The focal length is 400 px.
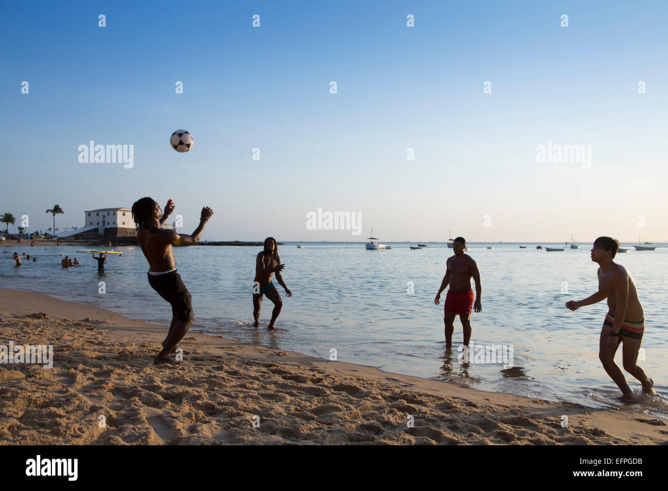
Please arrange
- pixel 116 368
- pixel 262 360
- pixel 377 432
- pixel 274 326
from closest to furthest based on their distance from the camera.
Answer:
pixel 377 432 → pixel 116 368 → pixel 262 360 → pixel 274 326

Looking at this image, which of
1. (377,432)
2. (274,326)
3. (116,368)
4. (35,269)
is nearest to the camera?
(377,432)

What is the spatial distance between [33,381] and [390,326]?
25.8 feet

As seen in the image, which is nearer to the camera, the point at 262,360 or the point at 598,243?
the point at 598,243

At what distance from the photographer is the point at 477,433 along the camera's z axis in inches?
145

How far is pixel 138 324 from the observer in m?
10.5

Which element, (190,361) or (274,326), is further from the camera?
(274,326)

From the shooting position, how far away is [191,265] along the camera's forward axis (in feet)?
137

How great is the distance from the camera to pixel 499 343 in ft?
29.2

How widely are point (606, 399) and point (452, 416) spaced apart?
2.85m

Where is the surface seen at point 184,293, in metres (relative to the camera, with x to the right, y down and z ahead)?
(-1.97, 0.63, 5.34)

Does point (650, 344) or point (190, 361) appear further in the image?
point (650, 344)

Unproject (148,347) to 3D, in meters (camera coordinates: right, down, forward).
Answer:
(-3.07, 1.69, 6.69)

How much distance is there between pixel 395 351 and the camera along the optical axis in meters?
8.14

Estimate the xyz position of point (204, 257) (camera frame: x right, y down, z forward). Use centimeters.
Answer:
(-2070, 193, 6481)

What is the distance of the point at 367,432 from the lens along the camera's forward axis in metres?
3.63

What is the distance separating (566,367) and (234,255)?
74.5 m

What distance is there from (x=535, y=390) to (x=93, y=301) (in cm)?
1478

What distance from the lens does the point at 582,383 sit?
6180mm

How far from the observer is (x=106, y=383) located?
4.55 meters

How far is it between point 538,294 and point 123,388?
17871 millimetres

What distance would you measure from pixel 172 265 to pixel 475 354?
5772 millimetres
